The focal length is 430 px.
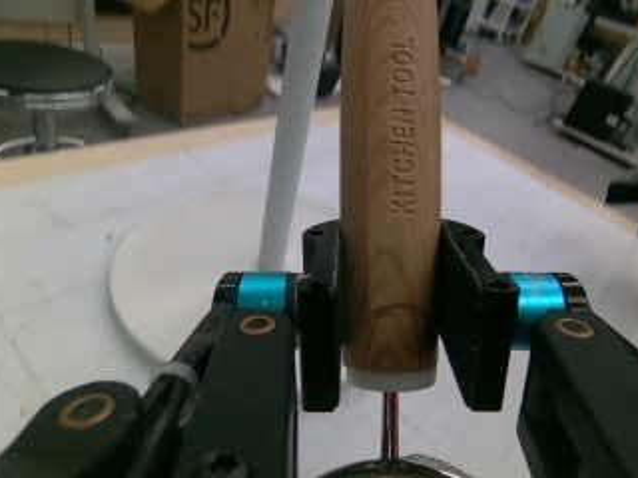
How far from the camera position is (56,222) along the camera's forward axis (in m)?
0.33

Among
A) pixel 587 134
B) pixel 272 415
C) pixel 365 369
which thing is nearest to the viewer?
pixel 272 415

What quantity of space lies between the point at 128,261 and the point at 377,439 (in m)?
0.20

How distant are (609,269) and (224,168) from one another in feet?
1.37

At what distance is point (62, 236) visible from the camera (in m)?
0.32

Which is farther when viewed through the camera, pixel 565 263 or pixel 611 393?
pixel 565 263

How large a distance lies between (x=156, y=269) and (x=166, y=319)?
45 millimetres

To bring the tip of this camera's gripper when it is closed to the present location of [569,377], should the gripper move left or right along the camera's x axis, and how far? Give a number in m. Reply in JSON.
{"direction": "right", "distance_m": 0.017}

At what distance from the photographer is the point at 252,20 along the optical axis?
190.9 cm

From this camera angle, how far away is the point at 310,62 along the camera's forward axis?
229mm

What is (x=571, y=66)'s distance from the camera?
4452 mm

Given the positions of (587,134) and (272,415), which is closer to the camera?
(272,415)

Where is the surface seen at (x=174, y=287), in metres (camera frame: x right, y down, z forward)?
(-0.094, 0.032, 0.289)

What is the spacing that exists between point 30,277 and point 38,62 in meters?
1.00

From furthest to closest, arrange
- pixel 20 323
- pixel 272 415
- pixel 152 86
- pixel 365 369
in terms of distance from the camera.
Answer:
pixel 152 86 > pixel 20 323 > pixel 365 369 > pixel 272 415

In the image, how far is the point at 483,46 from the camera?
4.83 meters

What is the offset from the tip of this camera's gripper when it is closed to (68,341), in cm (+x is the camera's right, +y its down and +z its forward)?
(-16.0, 5.1, 14.3)

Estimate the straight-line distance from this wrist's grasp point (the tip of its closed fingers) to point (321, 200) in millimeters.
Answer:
322

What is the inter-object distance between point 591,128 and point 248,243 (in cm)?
303.7

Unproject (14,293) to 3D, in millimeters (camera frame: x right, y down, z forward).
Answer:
(-184, 33, 274)

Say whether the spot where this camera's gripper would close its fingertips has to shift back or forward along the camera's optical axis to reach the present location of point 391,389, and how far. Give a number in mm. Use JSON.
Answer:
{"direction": "back", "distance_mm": 24}

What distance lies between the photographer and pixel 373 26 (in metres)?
0.09

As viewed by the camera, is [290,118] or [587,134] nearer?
[290,118]

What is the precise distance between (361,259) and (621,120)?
320.5cm

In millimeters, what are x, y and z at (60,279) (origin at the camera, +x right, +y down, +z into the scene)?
(-166, 26, 289)

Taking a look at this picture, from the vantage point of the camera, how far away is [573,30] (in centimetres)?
421.2

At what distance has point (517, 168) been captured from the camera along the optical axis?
622 mm
